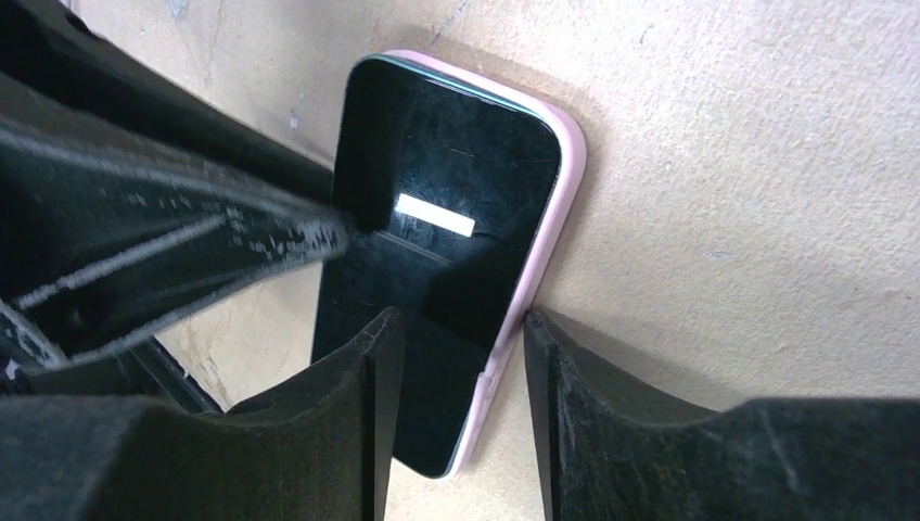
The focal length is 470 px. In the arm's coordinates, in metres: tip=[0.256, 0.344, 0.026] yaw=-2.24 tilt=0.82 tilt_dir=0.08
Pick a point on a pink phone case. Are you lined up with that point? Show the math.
Pink phone case: at (557, 119)
Spot straight below the gripper: (464, 315)
Error right in the picture: about 0.027 m
Error up in the picture: about 0.060 m
Picture right, in the arm's axes = (cos(yaw), sin(yaw)) = (cos(-2.24), sin(-2.24)) = (-0.620, -0.784)
Picture up, in the arm's axes = (-sin(yaw), cos(yaw)) = (0.784, -0.620)
Move = error right * picture right + error up * picture up = 0.027 * (-0.620, -0.784) + 0.060 * (0.784, -0.620) = (0.030, -0.058) m
Goal = tip + move = (0.256, 0.344) + (0.030, -0.058) = (0.286, 0.286) m
Distance to move = sqrt(0.030^2 + (-0.058)^2) = 0.065 m
Lined up (within 0.02 m)? 0.065 >= 0.02, so no
